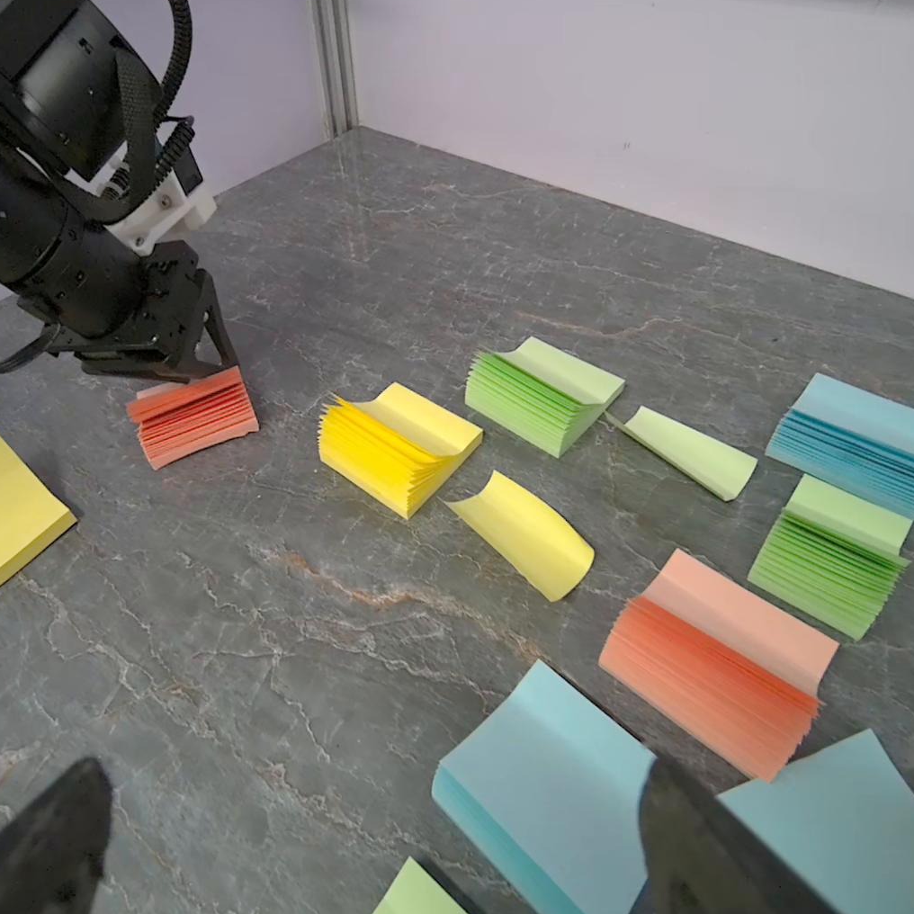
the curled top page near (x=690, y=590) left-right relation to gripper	right
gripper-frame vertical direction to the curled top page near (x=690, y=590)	down
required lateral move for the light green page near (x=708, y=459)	right
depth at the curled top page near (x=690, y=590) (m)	0.306
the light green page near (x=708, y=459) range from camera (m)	0.365
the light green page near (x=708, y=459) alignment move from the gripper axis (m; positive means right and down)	(0.202, 0.078)
